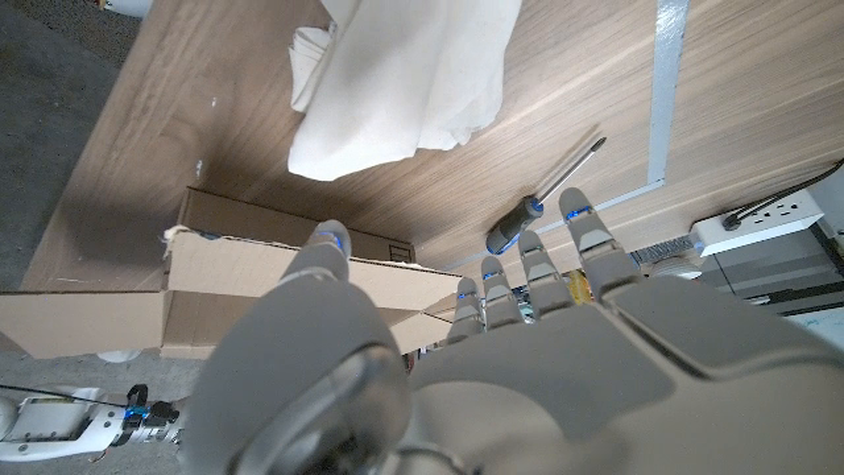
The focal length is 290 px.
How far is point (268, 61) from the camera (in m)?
0.196
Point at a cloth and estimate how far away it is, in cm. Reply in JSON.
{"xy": [400, 73], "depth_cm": 15.6}
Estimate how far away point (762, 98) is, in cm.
28.3
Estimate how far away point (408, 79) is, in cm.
15.9
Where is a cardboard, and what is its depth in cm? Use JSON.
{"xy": [224, 269], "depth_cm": 23.2}
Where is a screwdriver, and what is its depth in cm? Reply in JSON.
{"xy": [503, 236], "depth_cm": 41.7}
